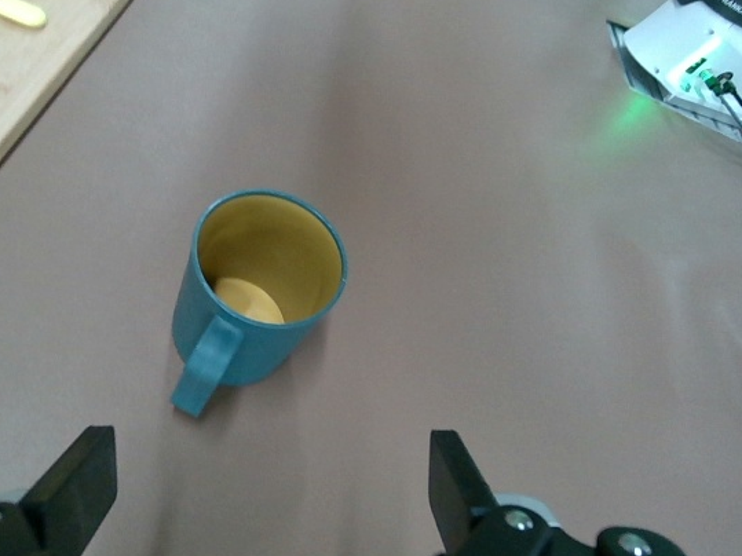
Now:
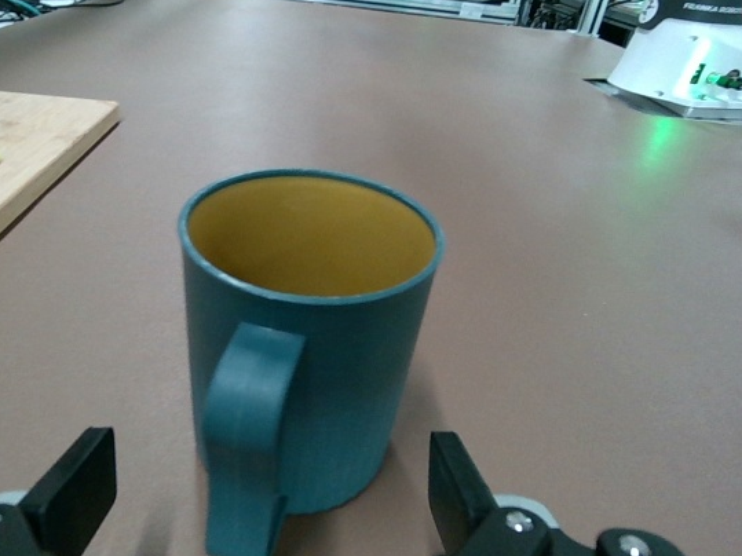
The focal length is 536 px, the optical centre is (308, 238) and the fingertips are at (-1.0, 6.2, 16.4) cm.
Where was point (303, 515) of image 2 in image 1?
[227, 386]
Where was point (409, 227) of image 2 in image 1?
[328, 261]
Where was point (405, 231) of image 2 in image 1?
[325, 263]
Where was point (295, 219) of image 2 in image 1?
[268, 218]
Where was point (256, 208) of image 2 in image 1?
[246, 209]
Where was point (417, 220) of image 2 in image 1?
[336, 255]
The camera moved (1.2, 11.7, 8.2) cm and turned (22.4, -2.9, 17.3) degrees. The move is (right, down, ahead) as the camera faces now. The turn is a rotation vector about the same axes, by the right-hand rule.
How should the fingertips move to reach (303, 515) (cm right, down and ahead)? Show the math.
Same point in image 1: (227, 386)
Lens distortion: small
Without the rotation = (227, 386) rotated by (-22.4, 2.9, -17.3) degrees = (334, 668)
Shift in y = 668 - 515 = 153 px
Pixels from centre = 668 - 238 = 430 px
Depth = (focal length · move down - pixels from centre · move ahead) / shift = (536 · 11.7 - 430 · 8.2) / 153 = (6271.2 - 3526) / 153 = 2745.2 / 153 = 17.9 cm
Right of the camera ≈ -0.2 cm
Down from the camera ≈ 9.4 cm
Offset = (right, down, depth) - fingertips = (-0.2, 9.4, 17.9) - (-1.0, 6.2, 16.4) = (0.8, 3.2, 1.5) cm
Between the fingers? no
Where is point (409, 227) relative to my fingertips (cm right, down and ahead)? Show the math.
Same point in image 1: (328, 261)
Lens distortion: small
Without the rotation = (328, 261) rotated by (-22.4, 2.9, -17.3) degrees = (399, 471)
Shift in y = 471 - 227 = 244 px
Pixels from centre = 471 - 238 = 233 px
Depth = (focal length · move down - pixels from centre · move ahead) / shift = (536 · 11.7 - 233 · 8.2) / 244 = (6271.2 - 1910.6) / 244 = 4360.6 / 244 = 17.9 cm
Right of the camera = (x - centre x) · depth / focal length = (409 - 308) · 17.9 / 536 = 3.4 cm
Down from the camera = (y - centre y) · depth / focal length = (227 - 238) · 17.9 / 536 = -0.4 cm
Offset = (right, down, depth) - fingertips = (3.4, -0.4, 17.9) - (-1.0, 6.2, 16.4) = (4.4, -6.6, 1.5) cm
Between the fingers? no
